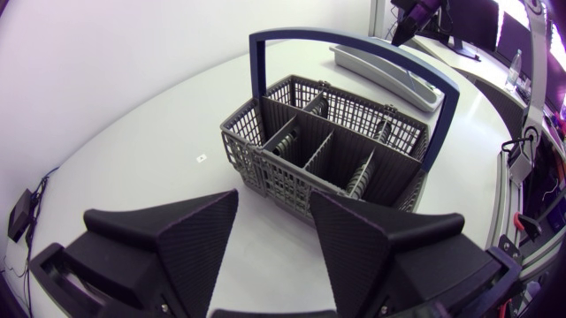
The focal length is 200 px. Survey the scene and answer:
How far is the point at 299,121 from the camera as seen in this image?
241mm

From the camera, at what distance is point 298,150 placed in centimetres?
25.9

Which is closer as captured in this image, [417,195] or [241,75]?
[417,195]

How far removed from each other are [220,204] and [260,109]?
0.645 feet

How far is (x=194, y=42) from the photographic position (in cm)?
56.7

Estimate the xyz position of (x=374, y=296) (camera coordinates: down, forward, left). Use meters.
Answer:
(0.046, 0.041, -0.030)

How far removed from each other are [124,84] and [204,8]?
354 mm

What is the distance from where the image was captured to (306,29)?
156 millimetres

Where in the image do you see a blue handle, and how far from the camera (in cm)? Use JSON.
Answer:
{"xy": [256, 61], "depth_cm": 21.3}

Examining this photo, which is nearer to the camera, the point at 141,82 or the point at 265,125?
the point at 265,125

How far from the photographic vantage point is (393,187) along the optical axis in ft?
0.649

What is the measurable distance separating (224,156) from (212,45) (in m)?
0.470

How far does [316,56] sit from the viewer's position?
0.631 meters

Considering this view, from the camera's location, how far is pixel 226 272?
21.3cm

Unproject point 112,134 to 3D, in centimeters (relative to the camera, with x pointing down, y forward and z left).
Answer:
(-2.8, 44.5, 47.2)

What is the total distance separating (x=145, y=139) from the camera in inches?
16.24

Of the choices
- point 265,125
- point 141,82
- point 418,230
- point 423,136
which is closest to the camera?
point 418,230

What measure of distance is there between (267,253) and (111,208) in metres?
0.313
